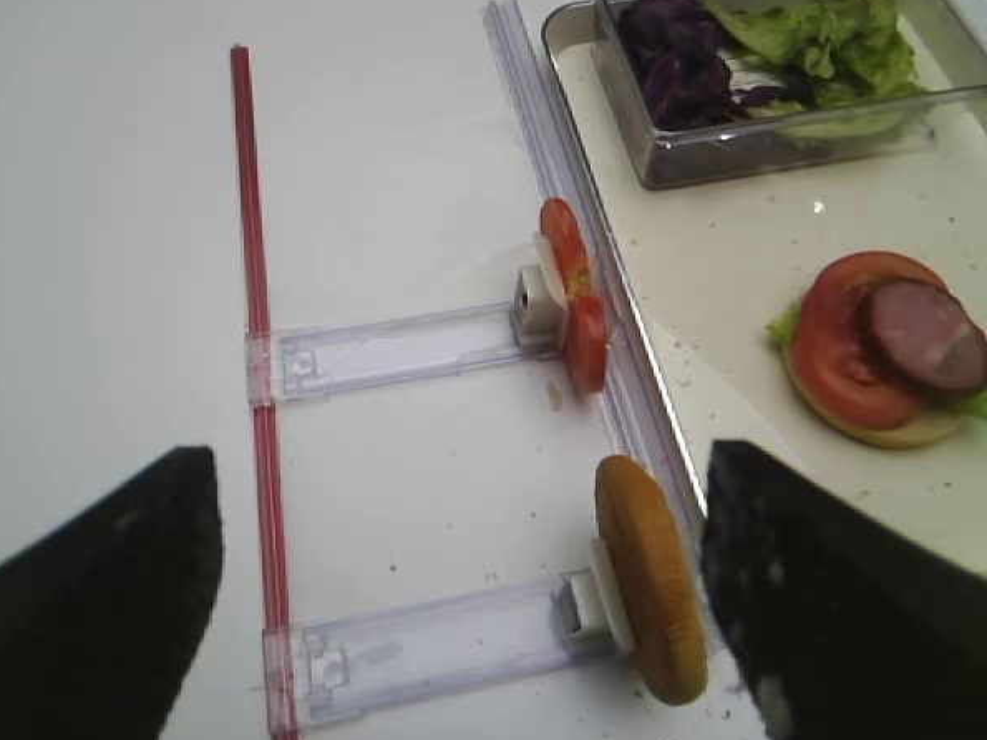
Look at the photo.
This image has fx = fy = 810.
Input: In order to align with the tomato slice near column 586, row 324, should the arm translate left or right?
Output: I'm going with right.
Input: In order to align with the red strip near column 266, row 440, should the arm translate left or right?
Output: I'm going with left.
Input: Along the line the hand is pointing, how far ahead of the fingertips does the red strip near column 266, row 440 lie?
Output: 23.2 centimetres from the fingertips.
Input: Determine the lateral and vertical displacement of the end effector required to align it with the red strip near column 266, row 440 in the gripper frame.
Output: To line the gripper up with the red strip near column 266, row 440 in its own frame, it should move 8.8 centimetres left and 12.6 centimetres down.
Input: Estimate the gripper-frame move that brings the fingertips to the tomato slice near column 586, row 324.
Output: It's 5.7 centimetres right, 6.2 centimetres down and 22.0 centimetres forward.
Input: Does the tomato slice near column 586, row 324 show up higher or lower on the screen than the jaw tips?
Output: In the frame, the tomato slice near column 586, row 324 appears higher than the jaw tips.
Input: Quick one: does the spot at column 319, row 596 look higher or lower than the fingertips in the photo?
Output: The spot at column 319, row 596 is lower in the photo.
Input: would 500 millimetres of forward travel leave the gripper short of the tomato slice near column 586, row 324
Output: nope
